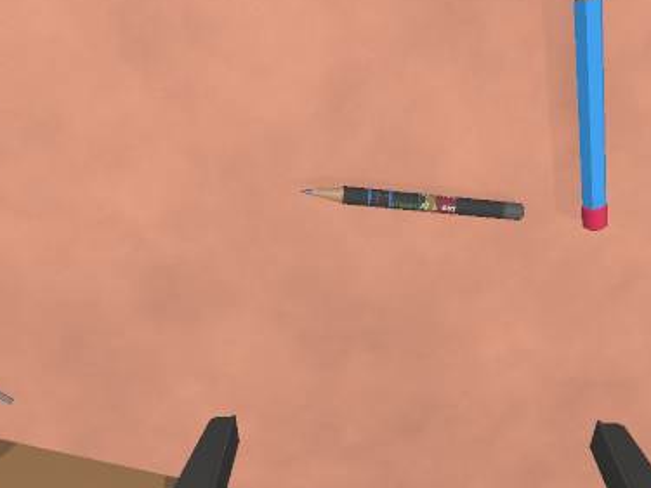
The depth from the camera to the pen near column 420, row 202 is 238 millimetres.
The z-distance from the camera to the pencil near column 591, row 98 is 216 millimetres.
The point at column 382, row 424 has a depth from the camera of 305 millimetres.
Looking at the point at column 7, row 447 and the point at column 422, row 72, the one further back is the point at column 7, row 447.
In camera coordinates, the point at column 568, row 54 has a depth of 218 millimetres.
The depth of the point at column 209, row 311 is 270 millimetres.
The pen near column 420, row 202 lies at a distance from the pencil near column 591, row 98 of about 77 millimetres.
